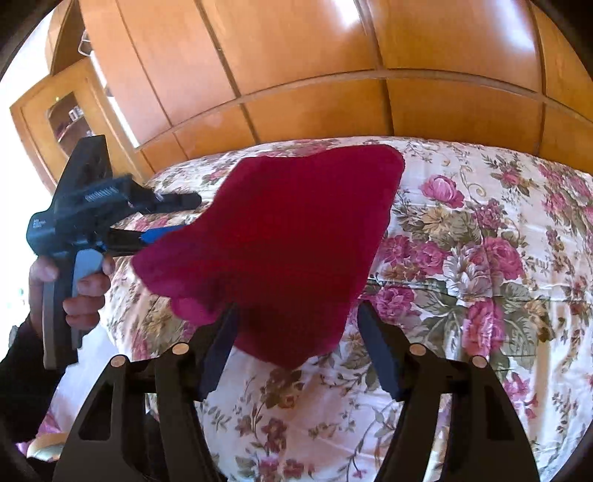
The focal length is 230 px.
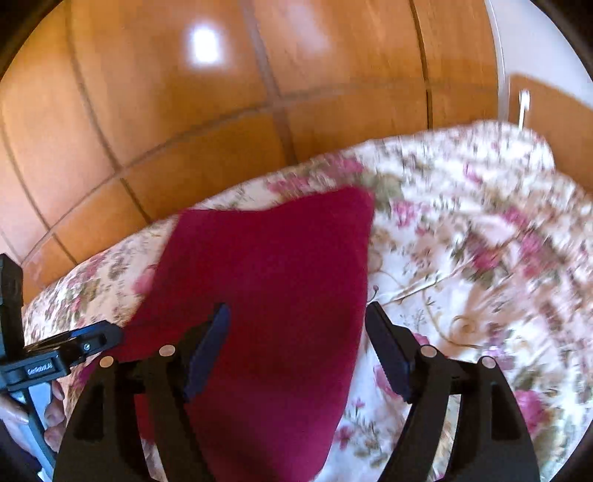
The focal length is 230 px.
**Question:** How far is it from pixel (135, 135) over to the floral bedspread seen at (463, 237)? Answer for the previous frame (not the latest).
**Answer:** 132.4 cm

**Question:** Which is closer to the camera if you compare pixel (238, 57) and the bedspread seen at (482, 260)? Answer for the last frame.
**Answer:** the bedspread seen at (482, 260)

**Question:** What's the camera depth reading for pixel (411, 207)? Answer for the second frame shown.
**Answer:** 29.0 cm

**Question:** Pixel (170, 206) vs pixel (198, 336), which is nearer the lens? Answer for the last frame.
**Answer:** pixel (198, 336)

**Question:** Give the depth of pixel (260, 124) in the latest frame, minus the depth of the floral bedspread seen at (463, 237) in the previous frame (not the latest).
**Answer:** 23.4 cm

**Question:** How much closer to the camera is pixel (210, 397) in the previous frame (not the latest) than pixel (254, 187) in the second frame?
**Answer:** 24.9 cm

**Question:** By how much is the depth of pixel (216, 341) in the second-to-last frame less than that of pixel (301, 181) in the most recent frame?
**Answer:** 31.2 cm

